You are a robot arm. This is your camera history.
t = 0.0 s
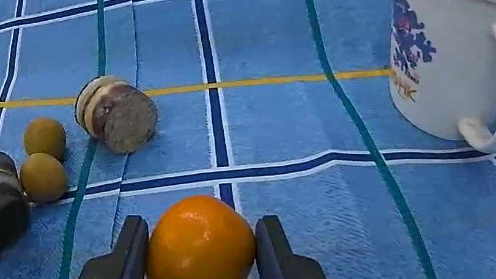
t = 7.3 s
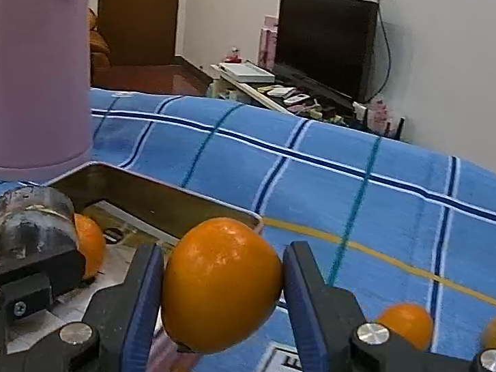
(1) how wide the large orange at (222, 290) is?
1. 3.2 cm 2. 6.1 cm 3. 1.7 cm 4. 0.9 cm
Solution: 1
